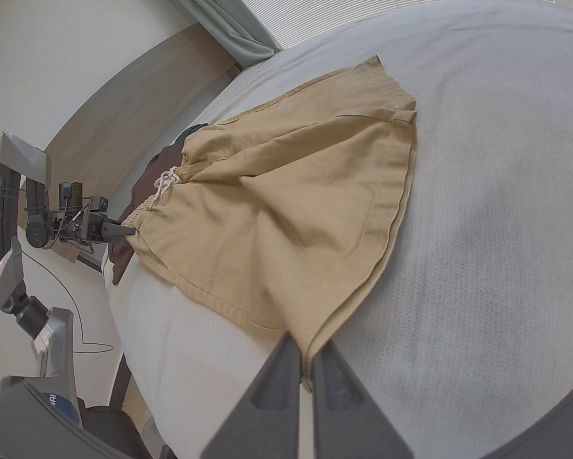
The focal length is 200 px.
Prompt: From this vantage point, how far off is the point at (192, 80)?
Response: 974 millimeters

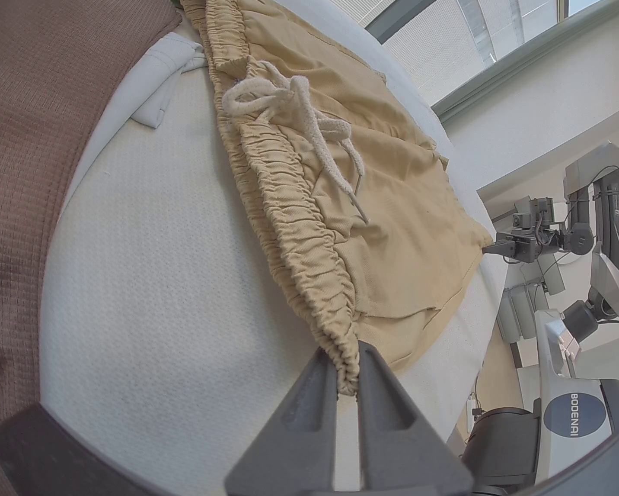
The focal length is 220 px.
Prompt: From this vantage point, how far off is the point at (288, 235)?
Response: 95 millimeters

